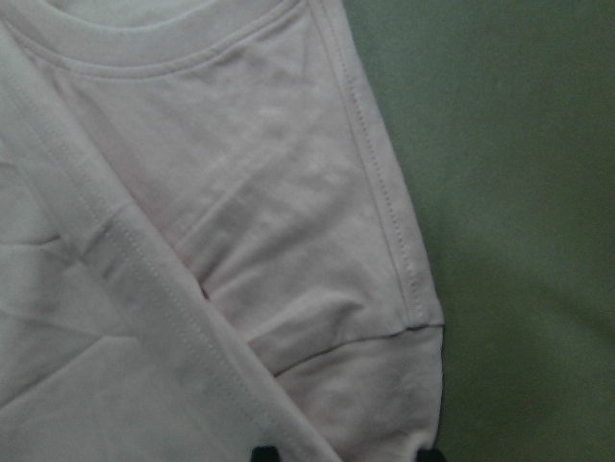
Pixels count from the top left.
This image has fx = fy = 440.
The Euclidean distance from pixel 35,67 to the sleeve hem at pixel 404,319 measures 17.0 cm.
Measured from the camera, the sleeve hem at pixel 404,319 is 14.9 cm away.
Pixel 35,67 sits 17.4 cm from the camera.
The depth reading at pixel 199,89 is 16.6 cm.
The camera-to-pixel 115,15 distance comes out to 17.4 cm.
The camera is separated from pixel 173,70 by 16.8 cm.
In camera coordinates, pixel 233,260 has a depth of 15.8 cm.
